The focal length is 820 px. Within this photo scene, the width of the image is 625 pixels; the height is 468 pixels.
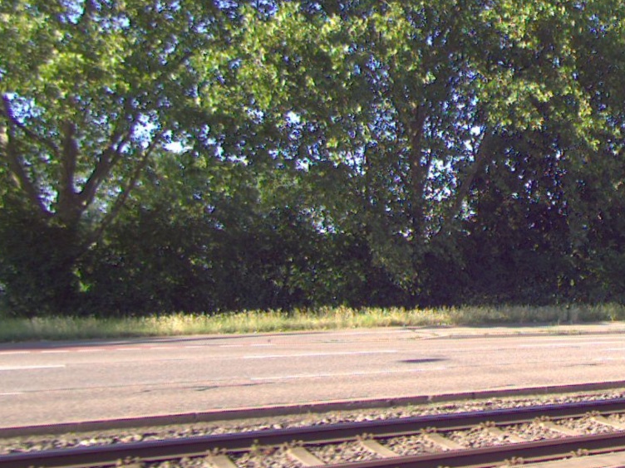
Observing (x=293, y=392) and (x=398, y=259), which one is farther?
(x=398, y=259)

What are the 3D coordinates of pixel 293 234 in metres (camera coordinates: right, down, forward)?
(-0.56, 0.02, 29.18)

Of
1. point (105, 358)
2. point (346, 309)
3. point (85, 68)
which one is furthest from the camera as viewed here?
point (346, 309)

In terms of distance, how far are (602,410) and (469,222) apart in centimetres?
2449

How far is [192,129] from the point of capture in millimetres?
20426

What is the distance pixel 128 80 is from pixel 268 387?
11.2 meters

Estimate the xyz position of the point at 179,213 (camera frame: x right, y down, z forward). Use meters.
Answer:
(-4.49, -0.67, 30.14)

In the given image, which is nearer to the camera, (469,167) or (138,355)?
(138,355)

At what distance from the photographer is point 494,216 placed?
1243 inches

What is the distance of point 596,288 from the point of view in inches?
1202

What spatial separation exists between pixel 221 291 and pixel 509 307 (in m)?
9.91

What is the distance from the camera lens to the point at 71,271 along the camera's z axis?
27428 millimetres

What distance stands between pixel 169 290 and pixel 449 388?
21347 millimetres

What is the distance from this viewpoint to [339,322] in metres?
22.8

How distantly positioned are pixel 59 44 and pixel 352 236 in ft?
40.5

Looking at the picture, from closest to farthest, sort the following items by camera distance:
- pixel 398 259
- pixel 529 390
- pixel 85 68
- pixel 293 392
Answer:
pixel 529 390 < pixel 293 392 < pixel 85 68 < pixel 398 259

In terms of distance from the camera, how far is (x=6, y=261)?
26815mm

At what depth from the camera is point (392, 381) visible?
10.6 metres

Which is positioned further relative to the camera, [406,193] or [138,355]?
[406,193]

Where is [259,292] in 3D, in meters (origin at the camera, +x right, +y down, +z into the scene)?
(-1.67, 1.91, 28.41)

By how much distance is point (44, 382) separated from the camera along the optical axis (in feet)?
37.0

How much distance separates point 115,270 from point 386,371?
1786cm

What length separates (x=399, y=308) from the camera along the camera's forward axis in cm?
2384
